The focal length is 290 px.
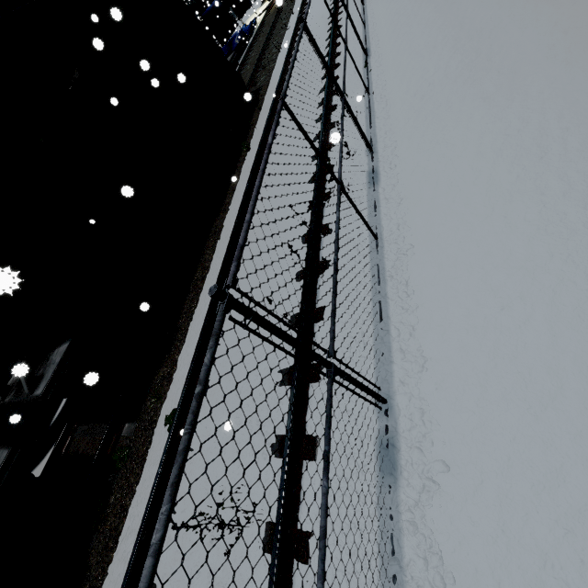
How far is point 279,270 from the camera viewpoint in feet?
15.8

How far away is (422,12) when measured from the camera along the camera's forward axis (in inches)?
280

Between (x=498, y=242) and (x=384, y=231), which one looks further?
(x=384, y=231)

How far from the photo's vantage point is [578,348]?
87.7 inches

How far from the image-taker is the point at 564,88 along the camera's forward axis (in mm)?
3650

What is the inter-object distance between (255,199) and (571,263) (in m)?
2.75

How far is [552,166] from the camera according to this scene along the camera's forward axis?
3.11 m

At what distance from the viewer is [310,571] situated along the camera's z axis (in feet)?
7.86

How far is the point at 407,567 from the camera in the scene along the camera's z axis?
2.11 metres

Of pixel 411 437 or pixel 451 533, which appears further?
pixel 411 437

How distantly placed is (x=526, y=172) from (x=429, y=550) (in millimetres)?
3740

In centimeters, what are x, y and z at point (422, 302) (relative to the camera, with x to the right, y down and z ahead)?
(136, 9, 312)

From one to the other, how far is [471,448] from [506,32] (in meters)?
6.72

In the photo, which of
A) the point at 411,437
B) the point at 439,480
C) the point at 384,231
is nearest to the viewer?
the point at 439,480

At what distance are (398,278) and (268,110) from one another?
9007 mm

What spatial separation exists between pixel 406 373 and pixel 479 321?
2.67ft

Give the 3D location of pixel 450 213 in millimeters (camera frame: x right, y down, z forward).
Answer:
(1862, -955, 3494)

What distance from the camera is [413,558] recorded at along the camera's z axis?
211 centimetres

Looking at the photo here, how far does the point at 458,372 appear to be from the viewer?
2584 mm

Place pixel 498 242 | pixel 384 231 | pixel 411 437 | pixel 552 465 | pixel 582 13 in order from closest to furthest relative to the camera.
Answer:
1. pixel 552 465
2. pixel 411 437
3. pixel 498 242
4. pixel 384 231
5. pixel 582 13

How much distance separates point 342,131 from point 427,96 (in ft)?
7.94

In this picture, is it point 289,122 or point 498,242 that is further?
point 289,122

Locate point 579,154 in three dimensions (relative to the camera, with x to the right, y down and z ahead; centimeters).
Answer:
(295, -144, 304)
